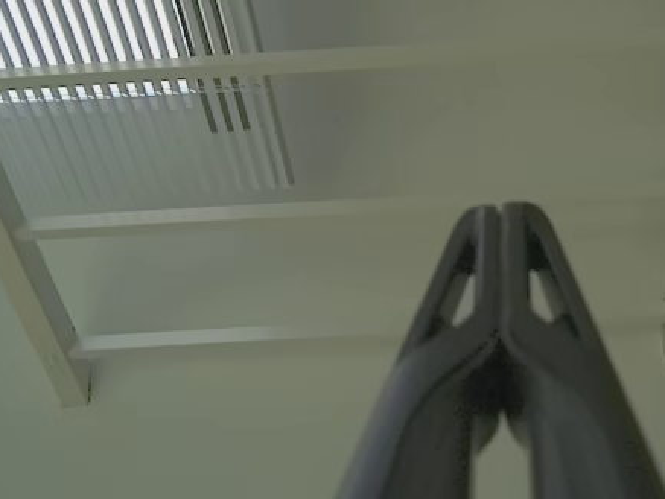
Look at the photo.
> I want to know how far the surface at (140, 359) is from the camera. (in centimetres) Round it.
116cm.
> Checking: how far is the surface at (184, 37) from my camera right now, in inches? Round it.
37in.
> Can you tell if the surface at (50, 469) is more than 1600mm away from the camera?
No.
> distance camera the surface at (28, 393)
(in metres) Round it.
1.19m.
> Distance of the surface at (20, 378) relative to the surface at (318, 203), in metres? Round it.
0.52m.
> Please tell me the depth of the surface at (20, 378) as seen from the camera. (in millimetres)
1196mm.
